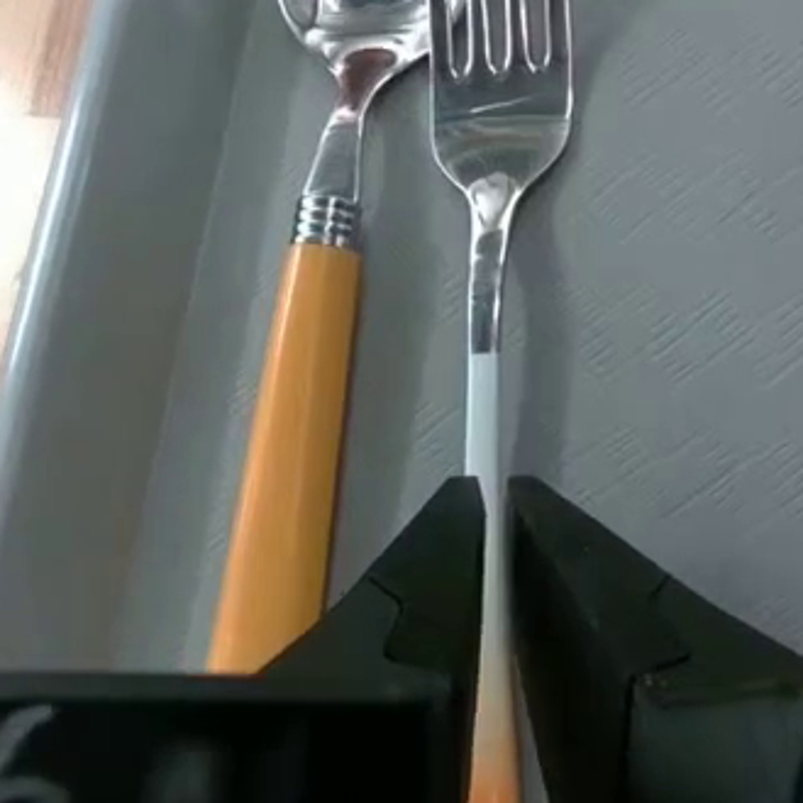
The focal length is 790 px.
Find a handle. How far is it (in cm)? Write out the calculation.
Pixel: (279, 555)
Edge pixels: (246, 454), (337, 471)
Apparent size = √((337 − 246)² + (471 − 454)²) = 93 px
Physical size ≈ 1.4 cm
Depth = focal length × physical size / apparent size = 790 × 1.4 / 93 = 11.9 cm
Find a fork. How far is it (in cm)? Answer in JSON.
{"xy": [501, 93], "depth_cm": 11.6}
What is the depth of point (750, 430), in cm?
11.1
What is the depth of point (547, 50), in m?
0.116
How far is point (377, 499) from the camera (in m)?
0.124
